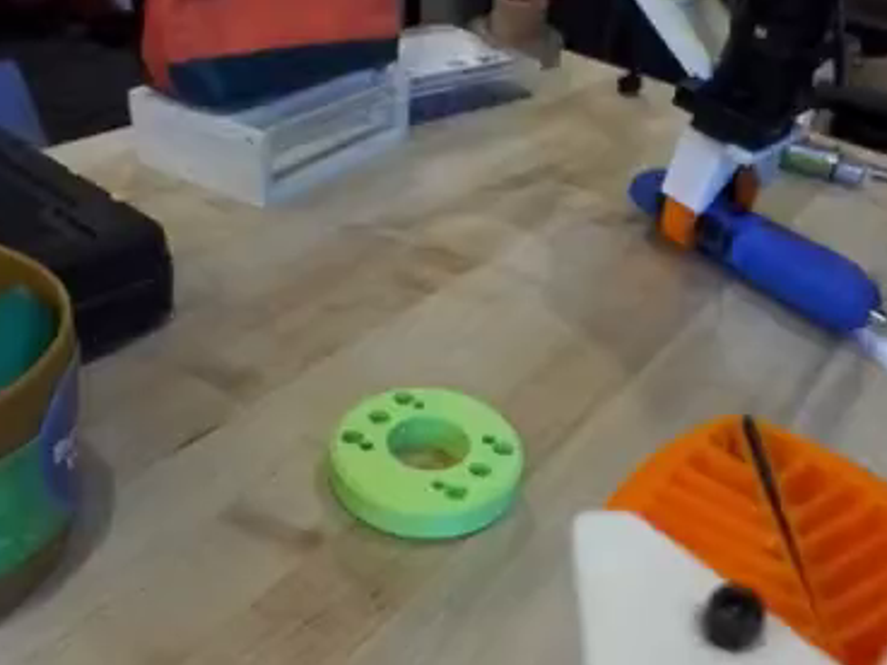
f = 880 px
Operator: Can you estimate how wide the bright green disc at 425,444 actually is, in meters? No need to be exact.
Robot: approximately 0.08 m
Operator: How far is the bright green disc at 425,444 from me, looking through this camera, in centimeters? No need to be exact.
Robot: approximately 42 cm
